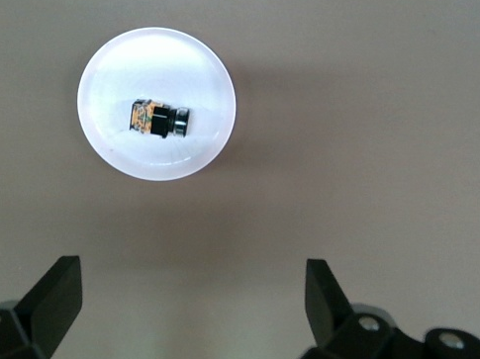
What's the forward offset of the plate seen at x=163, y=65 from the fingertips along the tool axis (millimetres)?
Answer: 304 mm
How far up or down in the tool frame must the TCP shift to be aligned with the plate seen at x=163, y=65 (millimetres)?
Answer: up by 100 mm
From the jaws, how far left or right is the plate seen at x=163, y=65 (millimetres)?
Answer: left by 55 mm
